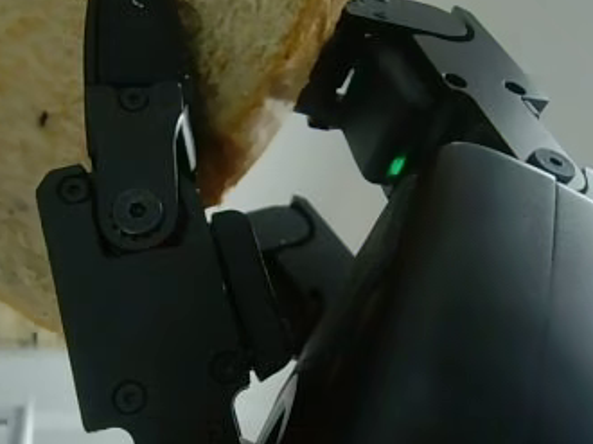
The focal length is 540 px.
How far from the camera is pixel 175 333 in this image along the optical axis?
2.85 inches

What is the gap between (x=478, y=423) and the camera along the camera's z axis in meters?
0.054

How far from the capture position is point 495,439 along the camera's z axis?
0.053 metres

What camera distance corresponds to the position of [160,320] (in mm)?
73
